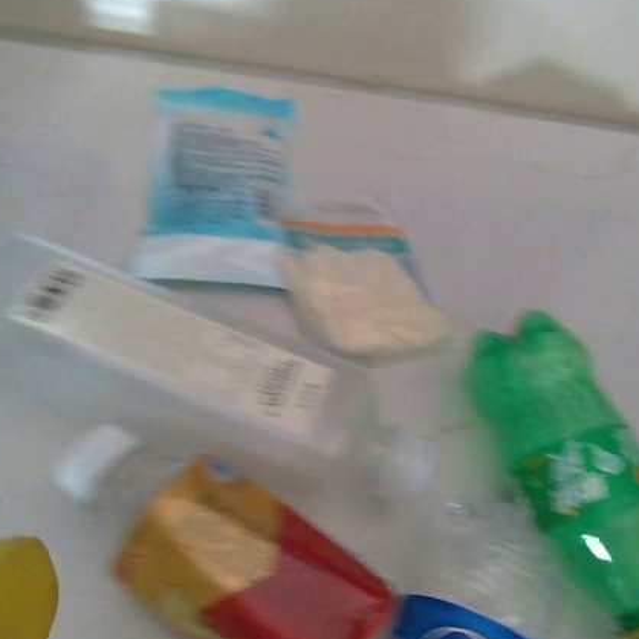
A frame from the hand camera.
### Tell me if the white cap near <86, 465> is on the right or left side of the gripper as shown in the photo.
Left

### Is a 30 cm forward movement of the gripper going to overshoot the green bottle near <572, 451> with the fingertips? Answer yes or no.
Yes

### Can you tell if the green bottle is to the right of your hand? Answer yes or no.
Yes

